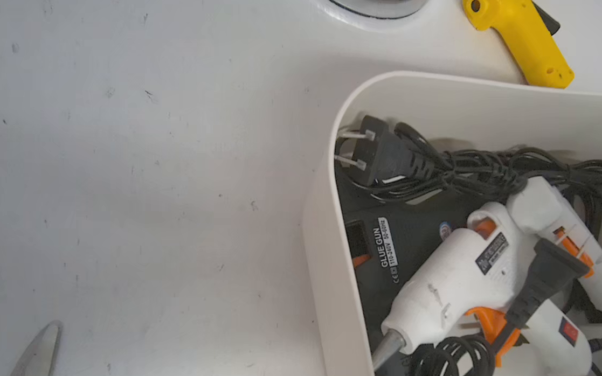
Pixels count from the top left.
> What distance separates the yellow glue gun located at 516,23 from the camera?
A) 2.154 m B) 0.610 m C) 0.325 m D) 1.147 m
C
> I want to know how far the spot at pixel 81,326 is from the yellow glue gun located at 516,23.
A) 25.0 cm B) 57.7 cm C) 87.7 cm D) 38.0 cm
D
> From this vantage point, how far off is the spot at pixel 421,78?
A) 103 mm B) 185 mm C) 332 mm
B
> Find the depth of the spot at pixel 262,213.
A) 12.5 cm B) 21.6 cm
B
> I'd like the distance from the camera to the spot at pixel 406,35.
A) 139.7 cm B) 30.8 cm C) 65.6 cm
B
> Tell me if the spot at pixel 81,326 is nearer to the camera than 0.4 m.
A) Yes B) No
A
